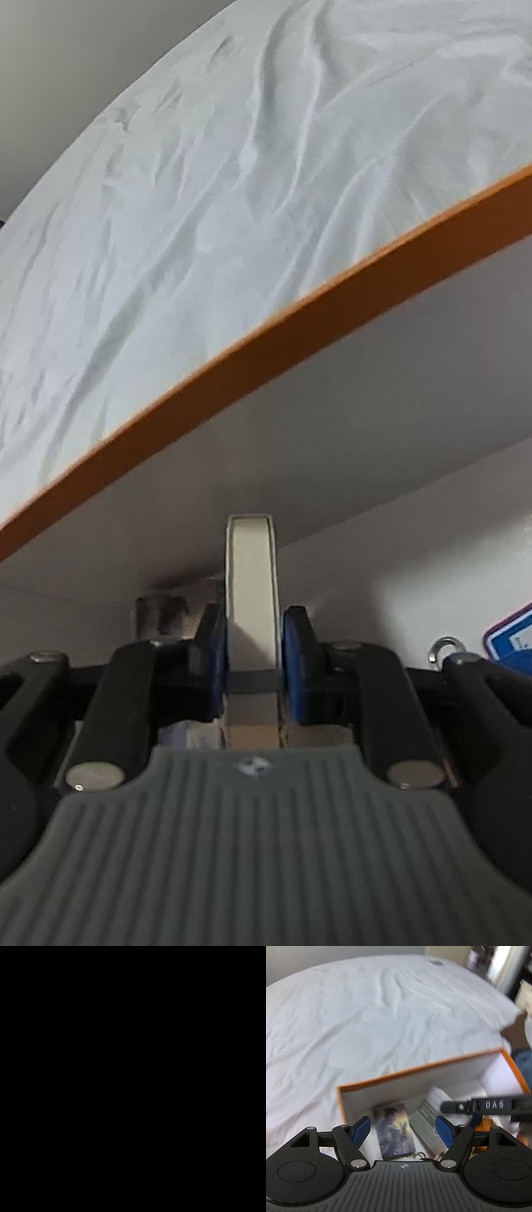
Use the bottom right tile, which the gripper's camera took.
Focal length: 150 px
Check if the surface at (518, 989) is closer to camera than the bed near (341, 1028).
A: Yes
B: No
B
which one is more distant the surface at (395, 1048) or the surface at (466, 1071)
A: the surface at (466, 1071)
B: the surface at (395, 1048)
B
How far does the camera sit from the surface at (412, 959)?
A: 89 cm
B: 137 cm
A
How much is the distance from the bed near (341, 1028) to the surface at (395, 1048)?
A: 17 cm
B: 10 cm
A
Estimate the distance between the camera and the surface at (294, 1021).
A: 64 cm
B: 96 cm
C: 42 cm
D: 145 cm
C
